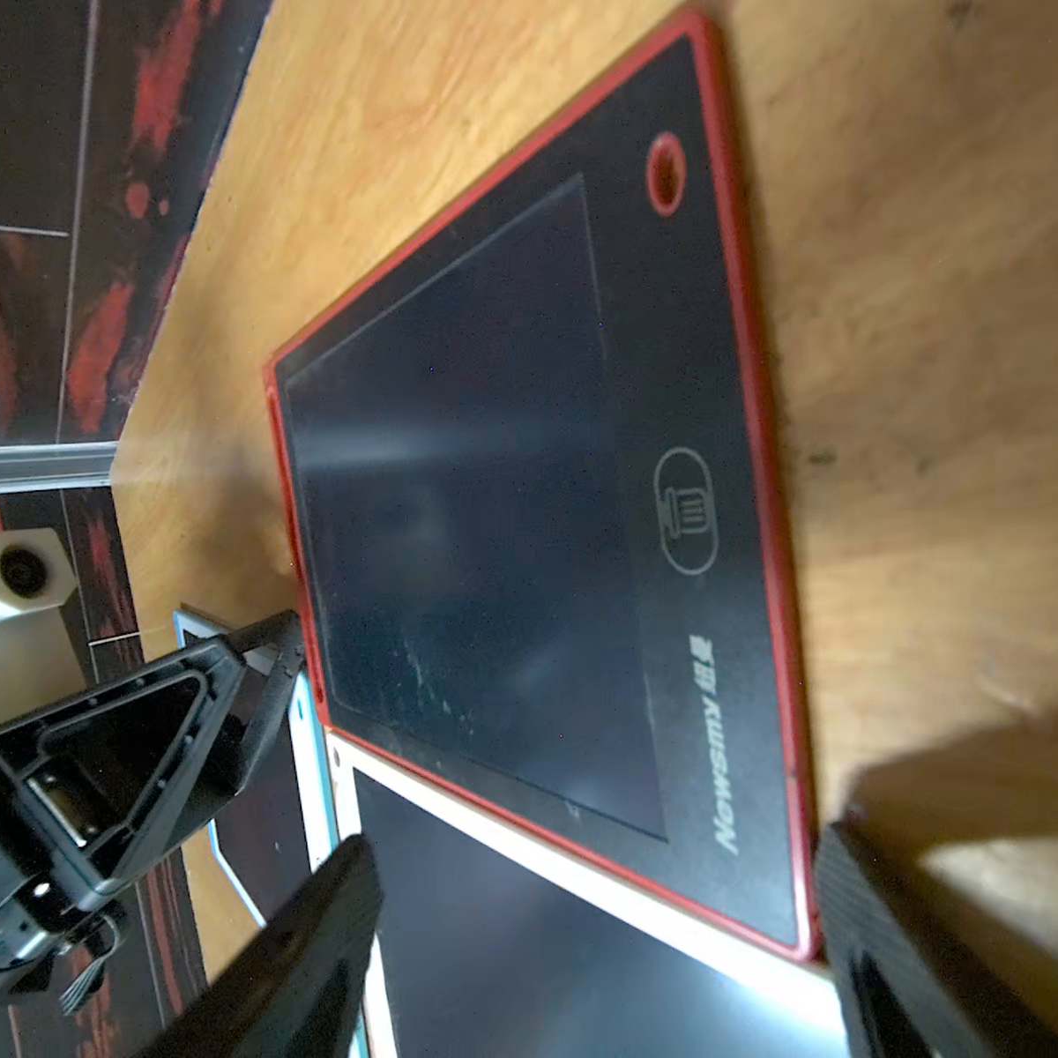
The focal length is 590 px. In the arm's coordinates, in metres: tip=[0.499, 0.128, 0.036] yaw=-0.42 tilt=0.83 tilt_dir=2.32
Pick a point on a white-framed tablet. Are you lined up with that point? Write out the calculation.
White-framed tablet: pixel (551, 951)
Where the gripper would land if it went straight down: (673, 794)
Offset right in the image ≈ -0.037 m
Offset up in the image ≈ -0.058 m
Image right, in the arm's axes = (cos(yaw), sin(yaw)) = (cos(-0.42), sin(-0.42)) = (0.913, -0.408)
Image up, in the arm's axes = (-sin(yaw), cos(yaw)) = (0.408, 0.913)
Move = offset right * image right + offset up * image up = -0.037 * (0.913, -0.408) + (-0.058) * (0.408, 0.913) = (-0.057, -0.038) m
Goal = tip + move = (0.499, 0.128) + (-0.057, -0.038) = (0.442, 0.090) m
Length of the move = sqrt((-0.057)^2 + (-0.038)^2) = 0.069 m
Lined up (within 0.02 m)? 0.069 >= 0.02, so no
